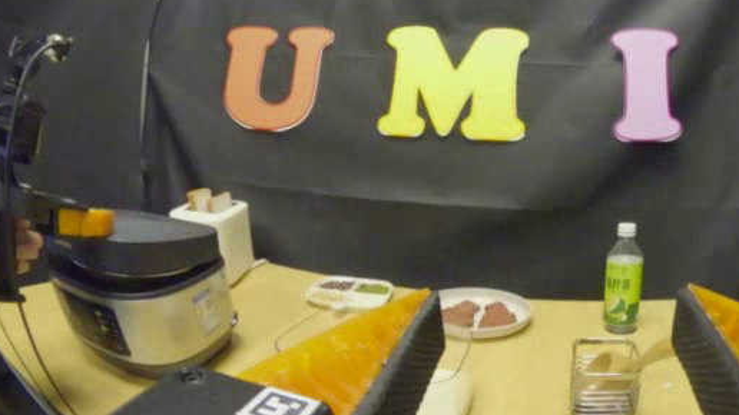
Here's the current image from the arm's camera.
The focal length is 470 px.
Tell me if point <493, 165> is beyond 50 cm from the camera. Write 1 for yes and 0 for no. 1
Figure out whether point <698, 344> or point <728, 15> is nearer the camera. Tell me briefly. Point <698, 344>, by the look of it.
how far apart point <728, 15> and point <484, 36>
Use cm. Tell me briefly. approx 61.4 cm
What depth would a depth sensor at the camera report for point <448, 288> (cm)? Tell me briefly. It's about 110.6 cm away.
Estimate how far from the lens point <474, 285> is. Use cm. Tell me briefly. 108.7 cm from the camera.
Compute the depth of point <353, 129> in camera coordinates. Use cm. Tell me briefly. I'd say 111.4 cm.
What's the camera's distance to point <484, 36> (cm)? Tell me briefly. That's 99.2 cm.
